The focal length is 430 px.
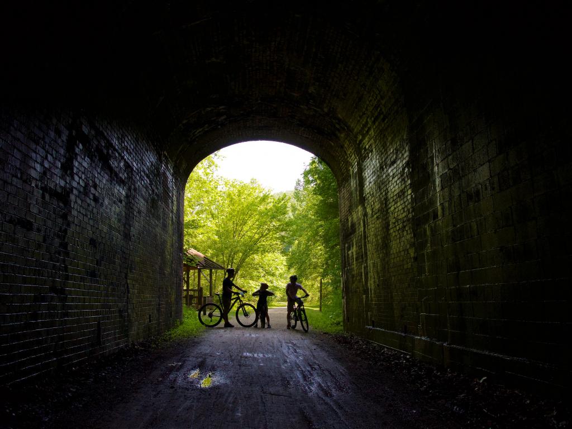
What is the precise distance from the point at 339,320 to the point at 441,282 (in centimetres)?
897

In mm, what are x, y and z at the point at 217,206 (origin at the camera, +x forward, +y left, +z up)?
(25531, 4025, 476)

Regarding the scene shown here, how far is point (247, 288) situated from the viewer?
91.4 ft

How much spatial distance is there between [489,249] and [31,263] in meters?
4.79

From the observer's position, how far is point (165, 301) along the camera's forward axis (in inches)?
436

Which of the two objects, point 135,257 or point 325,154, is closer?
point 135,257

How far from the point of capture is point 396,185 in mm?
7941

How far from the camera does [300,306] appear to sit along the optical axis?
12.2m

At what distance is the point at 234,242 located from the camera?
25.4 meters

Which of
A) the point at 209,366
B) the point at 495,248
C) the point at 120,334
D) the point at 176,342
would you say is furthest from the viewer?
the point at 176,342

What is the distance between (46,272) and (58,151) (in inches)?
55.3

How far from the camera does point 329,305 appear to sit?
19.1 meters

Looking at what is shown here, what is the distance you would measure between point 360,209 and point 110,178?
232 inches

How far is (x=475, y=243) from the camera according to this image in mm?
4992

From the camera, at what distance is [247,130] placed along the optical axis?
1326cm

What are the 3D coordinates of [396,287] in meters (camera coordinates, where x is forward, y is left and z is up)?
(7.86, -2.00, -1.32)

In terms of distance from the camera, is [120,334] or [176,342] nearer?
[120,334]

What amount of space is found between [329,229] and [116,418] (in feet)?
44.1

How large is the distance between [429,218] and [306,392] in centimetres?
327

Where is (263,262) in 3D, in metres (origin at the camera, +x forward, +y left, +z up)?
(27.03, 1.41, -3.01)

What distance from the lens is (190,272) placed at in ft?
111

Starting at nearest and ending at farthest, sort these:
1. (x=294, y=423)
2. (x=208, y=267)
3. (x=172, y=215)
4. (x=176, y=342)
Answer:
(x=294, y=423), (x=176, y=342), (x=172, y=215), (x=208, y=267)
